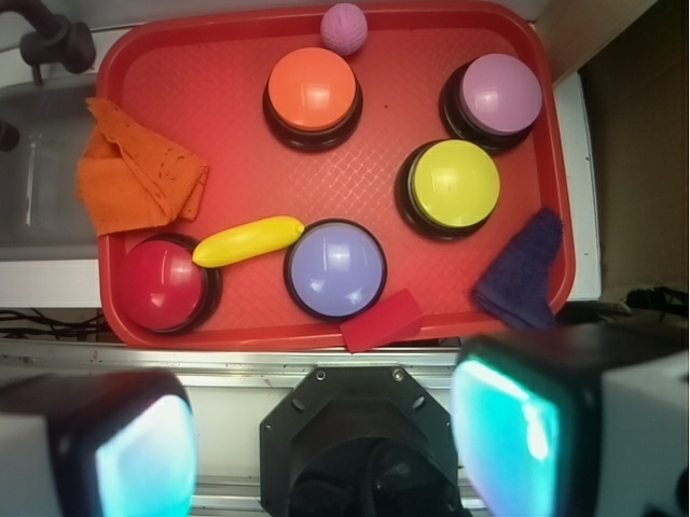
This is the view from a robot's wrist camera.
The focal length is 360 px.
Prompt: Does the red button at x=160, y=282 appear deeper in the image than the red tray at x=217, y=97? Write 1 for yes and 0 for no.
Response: 0

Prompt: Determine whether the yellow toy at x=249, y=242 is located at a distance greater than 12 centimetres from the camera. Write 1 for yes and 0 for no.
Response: 1

